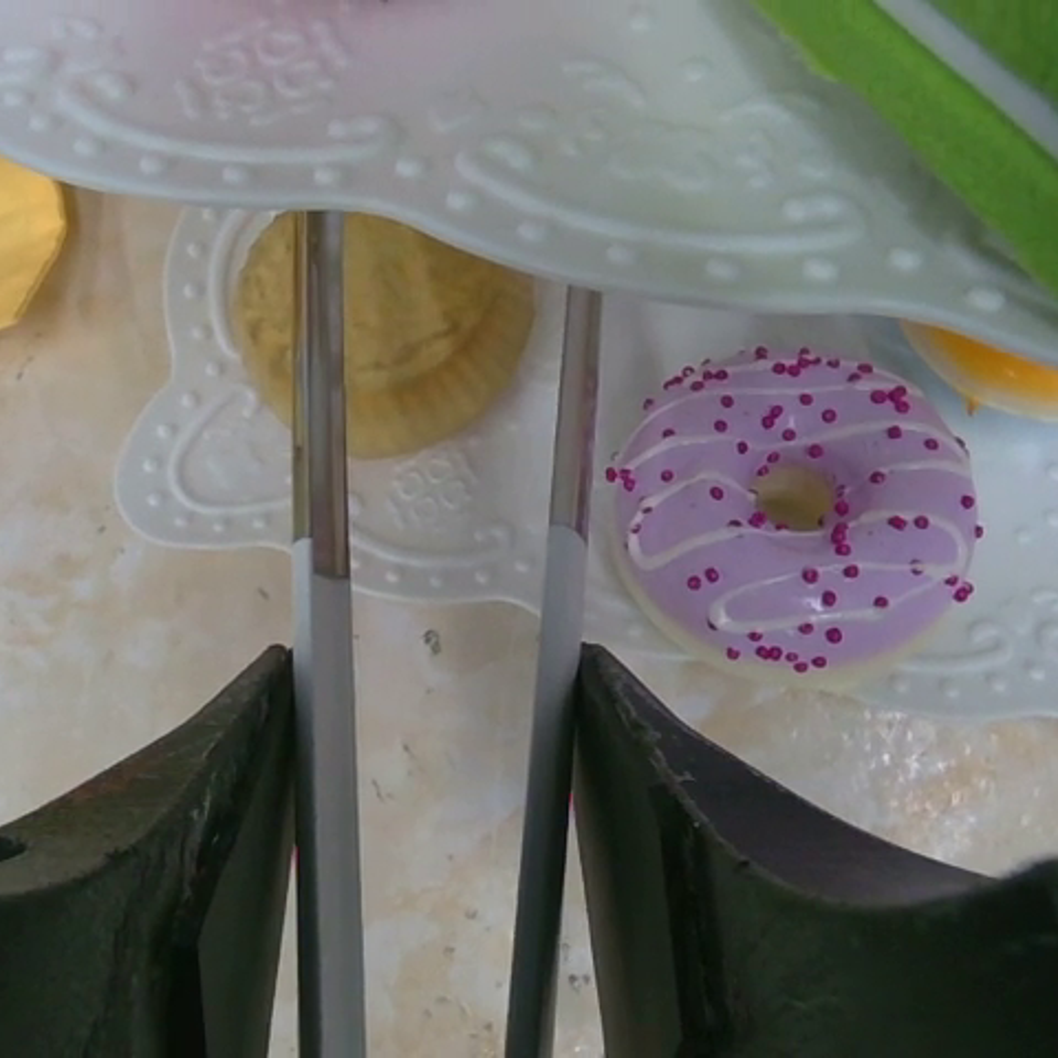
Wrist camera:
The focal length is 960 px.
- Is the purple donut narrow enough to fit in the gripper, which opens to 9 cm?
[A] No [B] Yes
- [B] Yes
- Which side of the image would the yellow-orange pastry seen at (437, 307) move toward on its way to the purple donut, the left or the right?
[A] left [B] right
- [B] right
